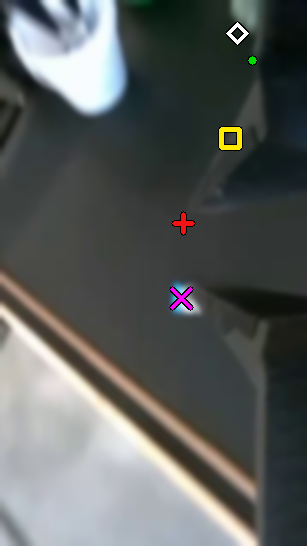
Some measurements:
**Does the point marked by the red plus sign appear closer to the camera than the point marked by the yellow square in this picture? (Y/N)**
N

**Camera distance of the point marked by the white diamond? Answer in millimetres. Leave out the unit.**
401

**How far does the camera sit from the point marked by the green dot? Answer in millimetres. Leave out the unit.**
385

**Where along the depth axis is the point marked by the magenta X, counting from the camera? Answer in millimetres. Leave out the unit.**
356

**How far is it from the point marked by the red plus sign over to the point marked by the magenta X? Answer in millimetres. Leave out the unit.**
104

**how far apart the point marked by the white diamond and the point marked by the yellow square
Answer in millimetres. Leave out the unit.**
467

